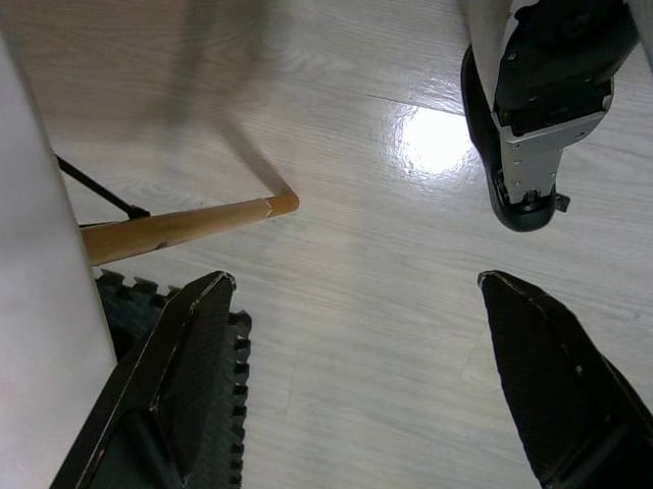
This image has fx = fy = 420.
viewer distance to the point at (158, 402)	6.5 centimeters
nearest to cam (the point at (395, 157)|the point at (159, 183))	the point at (395, 157)
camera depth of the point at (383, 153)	51.7 centimeters
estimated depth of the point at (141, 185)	62.2 centimeters
